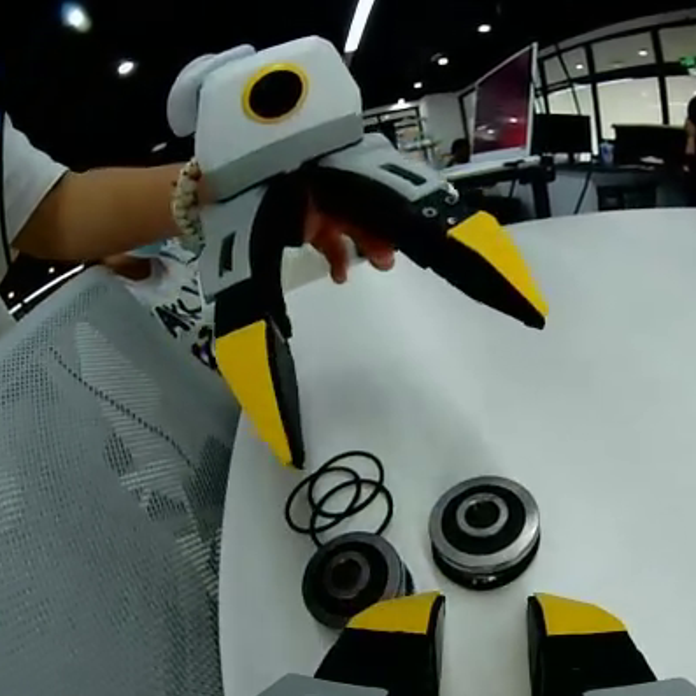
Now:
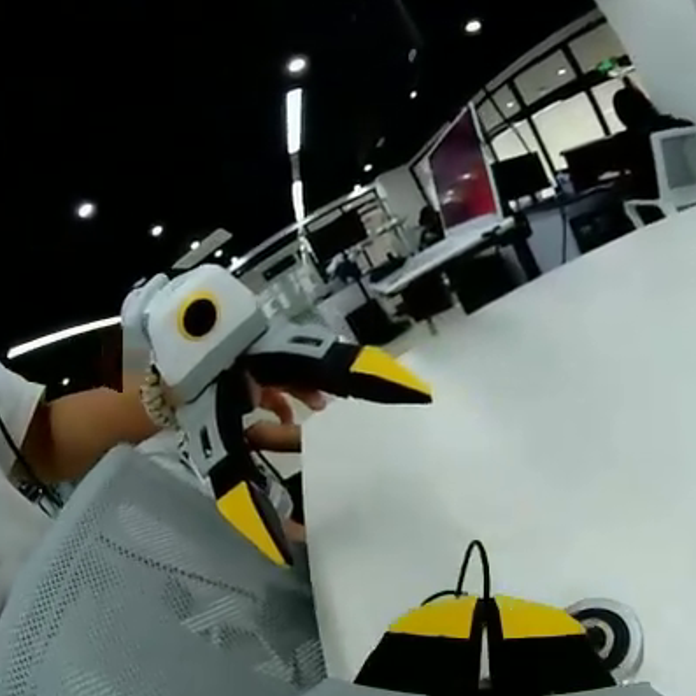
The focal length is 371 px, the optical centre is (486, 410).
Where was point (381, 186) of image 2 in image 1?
[424, 106]
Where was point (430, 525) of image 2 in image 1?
[366, 393]
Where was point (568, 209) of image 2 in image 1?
[600, 176]
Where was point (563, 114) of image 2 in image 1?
[629, 92]
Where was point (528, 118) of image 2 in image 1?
[593, 84]
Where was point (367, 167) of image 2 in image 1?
[417, 84]
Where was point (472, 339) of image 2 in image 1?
hidden
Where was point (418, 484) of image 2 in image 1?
[367, 358]
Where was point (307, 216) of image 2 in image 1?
hidden
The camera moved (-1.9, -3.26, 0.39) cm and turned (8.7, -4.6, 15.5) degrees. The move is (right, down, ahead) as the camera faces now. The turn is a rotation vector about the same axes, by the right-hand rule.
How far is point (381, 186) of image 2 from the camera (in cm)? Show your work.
Same point in image 1: (424, 106)
Lens distortion: too large to triangulate
Depth by eye ≈ 405.2 cm
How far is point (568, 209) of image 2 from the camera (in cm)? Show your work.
Same point in image 1: (600, 176)
Lens distortion: too large to triangulate
Depth by eye ≈ 170.5 cm
